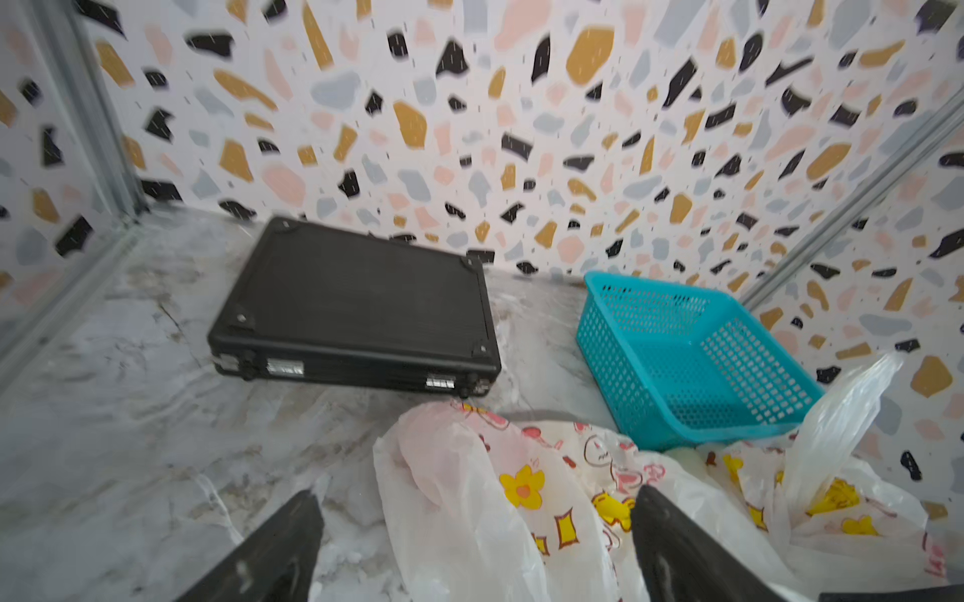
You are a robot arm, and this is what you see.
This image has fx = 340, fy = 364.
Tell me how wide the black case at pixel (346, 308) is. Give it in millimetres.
189
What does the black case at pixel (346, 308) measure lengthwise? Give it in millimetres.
281
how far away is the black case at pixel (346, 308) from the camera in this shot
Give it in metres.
0.37
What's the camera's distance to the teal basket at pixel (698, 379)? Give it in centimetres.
58
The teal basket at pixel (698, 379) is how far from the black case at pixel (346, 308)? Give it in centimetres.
58
